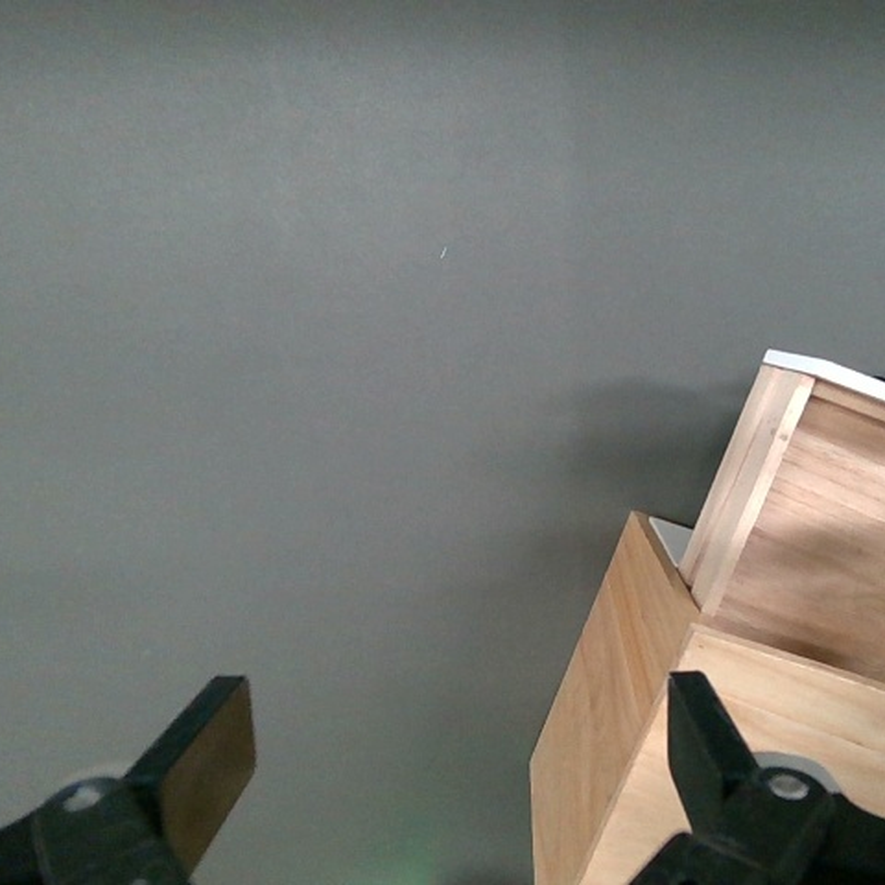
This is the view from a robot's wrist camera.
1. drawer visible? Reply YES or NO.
YES.
